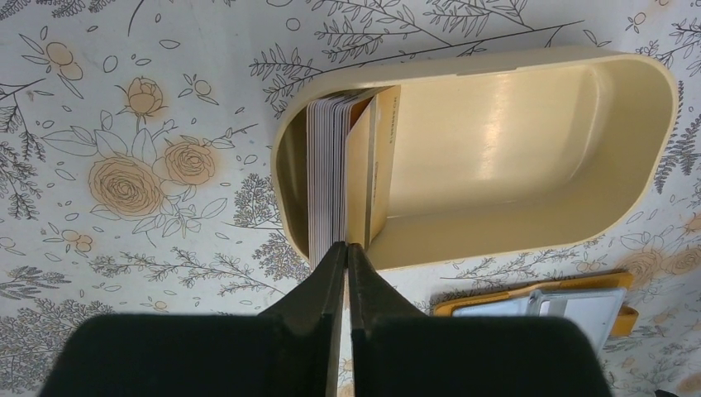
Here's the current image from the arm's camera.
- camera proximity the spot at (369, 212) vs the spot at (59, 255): the spot at (369, 212)
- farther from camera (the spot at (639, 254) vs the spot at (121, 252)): the spot at (639, 254)
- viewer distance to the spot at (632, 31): 18 centimetres
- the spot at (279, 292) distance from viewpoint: 25 centimetres
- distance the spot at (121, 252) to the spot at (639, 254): 37 centimetres
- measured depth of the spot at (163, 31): 16 centimetres
